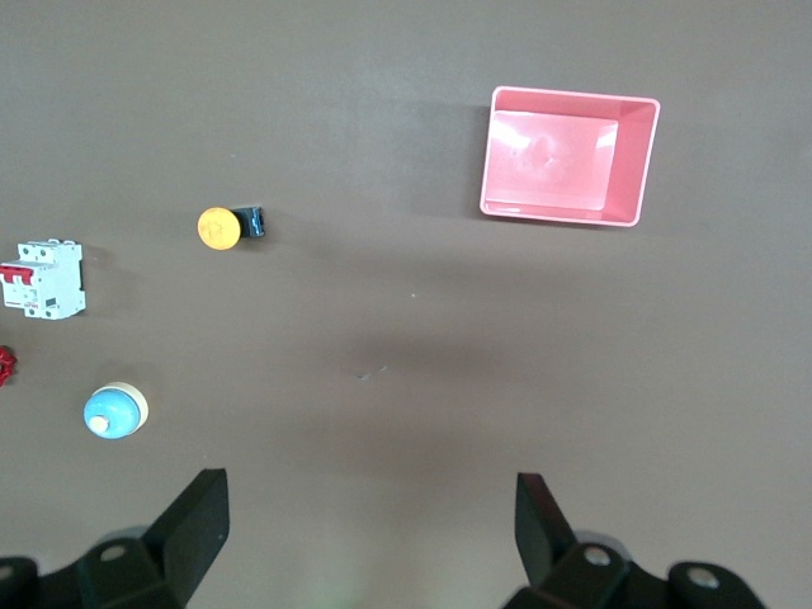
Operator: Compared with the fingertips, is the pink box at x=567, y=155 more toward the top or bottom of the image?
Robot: top
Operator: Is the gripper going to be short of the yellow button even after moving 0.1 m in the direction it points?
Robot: yep
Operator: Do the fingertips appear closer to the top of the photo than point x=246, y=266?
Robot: nope
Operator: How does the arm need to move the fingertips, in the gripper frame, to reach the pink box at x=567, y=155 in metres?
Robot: 0.175 to the right, then 0.173 up, then 0.353 forward
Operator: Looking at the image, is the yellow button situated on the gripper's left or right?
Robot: left
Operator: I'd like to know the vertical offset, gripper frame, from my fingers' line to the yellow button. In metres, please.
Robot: 0.100 up
